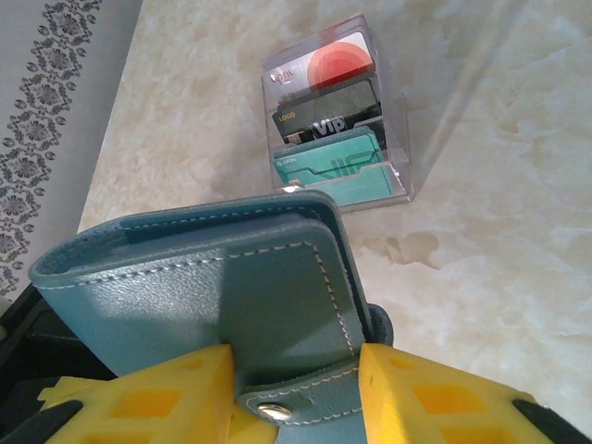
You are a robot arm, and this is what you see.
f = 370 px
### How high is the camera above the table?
Around 27.9 centimetres

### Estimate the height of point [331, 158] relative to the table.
Around 4.5 centimetres

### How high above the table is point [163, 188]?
Around 0.0 centimetres

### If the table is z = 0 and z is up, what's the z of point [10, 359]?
Around 22.8 centimetres

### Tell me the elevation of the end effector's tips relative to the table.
Around 19.5 centimetres

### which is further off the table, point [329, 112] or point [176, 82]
Point [329, 112]

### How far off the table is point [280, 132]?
Around 4.9 centimetres

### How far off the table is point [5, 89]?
Around 11.7 centimetres

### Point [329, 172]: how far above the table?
Around 3.7 centimetres

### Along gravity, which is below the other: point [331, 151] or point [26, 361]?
Point [331, 151]

